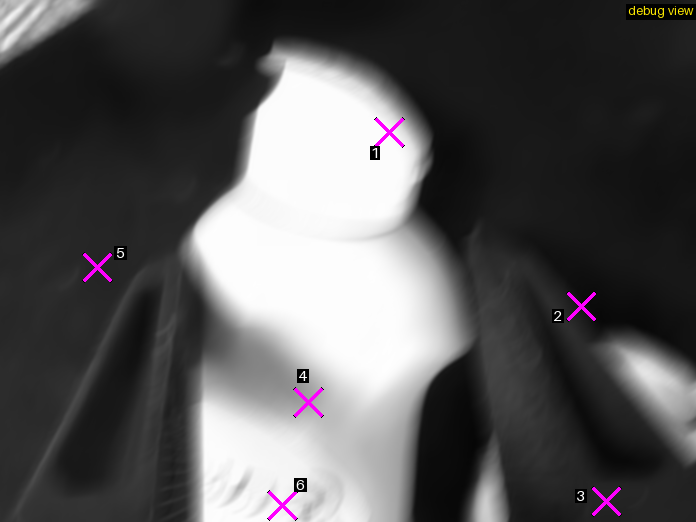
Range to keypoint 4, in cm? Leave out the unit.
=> 11.5
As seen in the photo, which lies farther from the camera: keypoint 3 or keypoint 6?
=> keypoint 6
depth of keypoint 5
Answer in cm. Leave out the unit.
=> 15.7
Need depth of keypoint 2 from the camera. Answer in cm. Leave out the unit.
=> 15.6
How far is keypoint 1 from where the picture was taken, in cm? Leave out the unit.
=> 11.5
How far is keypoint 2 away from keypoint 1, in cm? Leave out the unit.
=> 6.7
